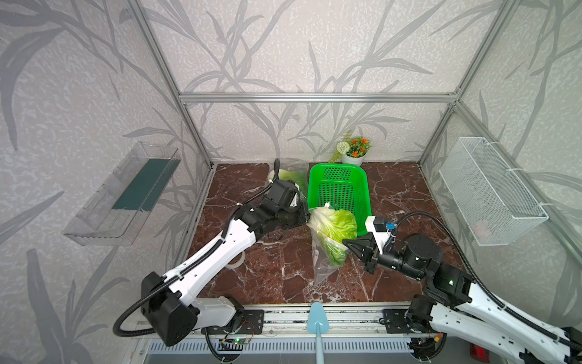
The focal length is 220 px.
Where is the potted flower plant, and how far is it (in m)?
(353, 152), 1.101 m
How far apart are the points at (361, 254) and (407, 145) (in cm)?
81.4
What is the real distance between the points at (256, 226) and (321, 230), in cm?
23.1
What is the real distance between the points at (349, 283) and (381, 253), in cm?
34.5
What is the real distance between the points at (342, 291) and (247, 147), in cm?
82.8
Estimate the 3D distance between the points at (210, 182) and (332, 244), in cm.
80.3
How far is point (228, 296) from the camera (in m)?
0.68
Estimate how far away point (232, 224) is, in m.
0.50
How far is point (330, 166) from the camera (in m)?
1.09
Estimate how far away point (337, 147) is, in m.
1.10
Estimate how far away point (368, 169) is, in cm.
121.3
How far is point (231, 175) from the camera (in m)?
1.18
